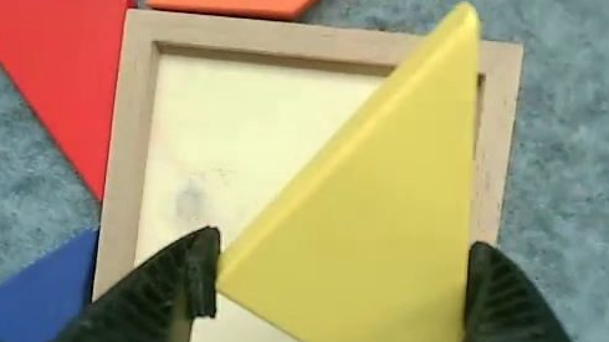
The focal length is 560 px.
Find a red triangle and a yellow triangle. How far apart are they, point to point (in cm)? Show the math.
Red triangle: at (54, 37), depth: about 18.5 cm
Yellow triangle: at (352, 261), depth: about 10.6 cm
Difference in the image plane: about 10.4 cm
Depth difference = 18.5 - 10.6 = 7.9 cm
Total distance = sqrt(difference in the image plane^2 + depth difference^2) = sqrt(10.4^2 + 7.9^2) = 13.1 cm
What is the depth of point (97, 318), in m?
0.09
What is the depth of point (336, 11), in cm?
18.0
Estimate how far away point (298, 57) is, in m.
0.17
